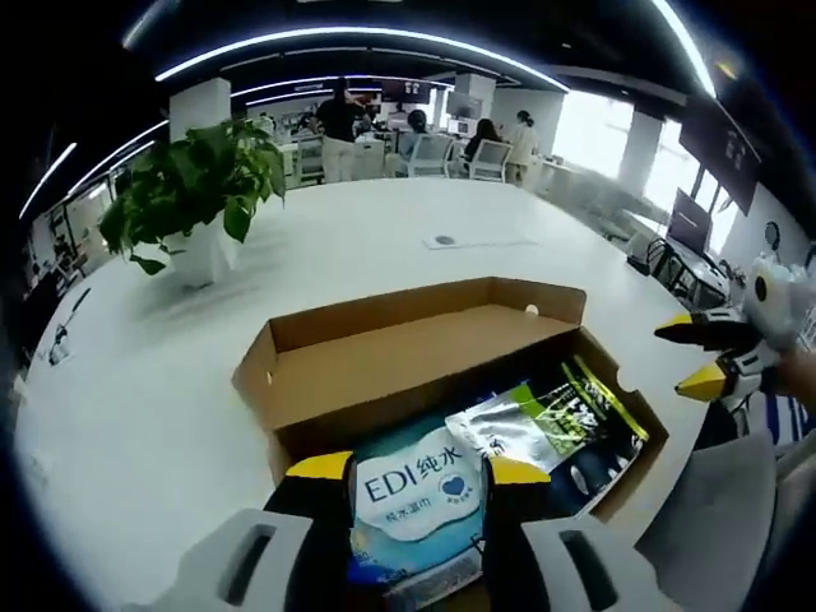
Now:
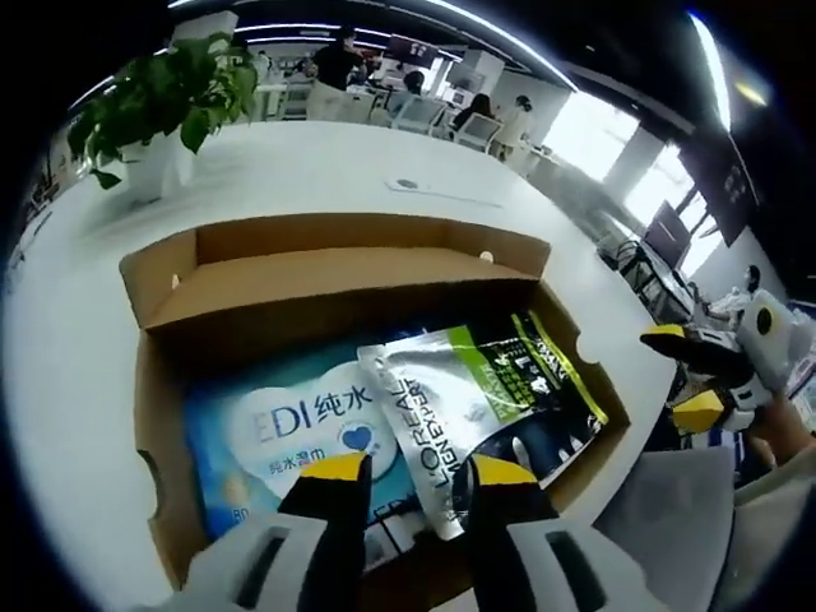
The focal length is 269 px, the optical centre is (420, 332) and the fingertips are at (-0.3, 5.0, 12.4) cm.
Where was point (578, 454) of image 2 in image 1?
[625, 470]
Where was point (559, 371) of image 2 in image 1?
[604, 403]
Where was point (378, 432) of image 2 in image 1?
[469, 480]
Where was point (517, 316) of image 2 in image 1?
[565, 364]
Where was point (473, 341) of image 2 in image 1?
[533, 394]
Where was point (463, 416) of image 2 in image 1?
[531, 457]
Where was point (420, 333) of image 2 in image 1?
[490, 396]
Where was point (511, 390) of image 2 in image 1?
[567, 429]
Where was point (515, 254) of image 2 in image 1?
[556, 305]
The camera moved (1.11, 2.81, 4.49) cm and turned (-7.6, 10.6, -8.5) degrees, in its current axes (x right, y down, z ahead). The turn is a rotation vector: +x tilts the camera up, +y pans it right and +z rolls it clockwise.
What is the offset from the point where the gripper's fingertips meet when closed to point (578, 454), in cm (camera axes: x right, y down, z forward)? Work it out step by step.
Match in image 1: (625, 470)
Lens distortion: too large to triangulate
Depth by eye: about 15.7 cm
Right of the camera: about 11.5 cm
Down from the camera: about 8.9 cm
From the fingertips = (right, down, depth) - fingertips = (11.5, 8.9, 15.7) - (-0.3, 5.0, 12.4) = (11.8, 3.9, 3.3) cm
Between the fingers? no
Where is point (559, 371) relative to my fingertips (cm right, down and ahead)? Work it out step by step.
Match in image 1: (604, 403)
Lens distortion: too large to triangulate
Depth by eye: about 19.2 cm
Right of the camera: about 11.0 cm
Down from the camera: about 3.1 cm
From the fingertips = (right, down, depth) - fingertips = (11.0, 3.1, 19.2) - (-0.3, 5.0, 12.4) = (11.3, -1.9, 6.8) cm
Between the fingers? no
